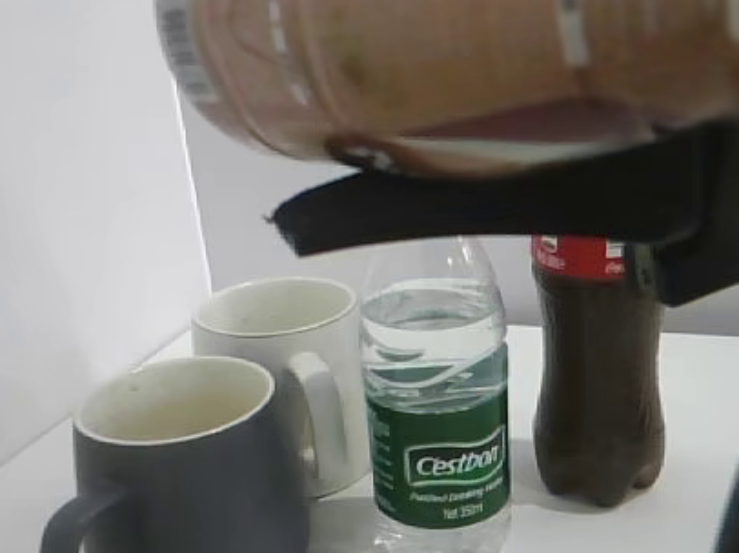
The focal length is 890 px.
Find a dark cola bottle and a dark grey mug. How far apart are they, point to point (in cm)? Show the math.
Dark cola bottle: pixel (599, 372), depth ≈ 39.2 cm
Dark grey mug: pixel (192, 499), depth ≈ 32.7 cm
Difference across the image ≈ 16.9 cm
Depth difference = 39.2 − 32.7 = 6.5 cm
Straight-line distance = √(difference across the image² + depth difference²) = √(16.9² + 6.5²) = 18.1 cm
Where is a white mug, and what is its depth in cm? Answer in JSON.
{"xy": [275, 353], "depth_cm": 40.4}
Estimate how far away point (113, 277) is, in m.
0.579
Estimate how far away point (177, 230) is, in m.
0.654
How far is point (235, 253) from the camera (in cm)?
69.5
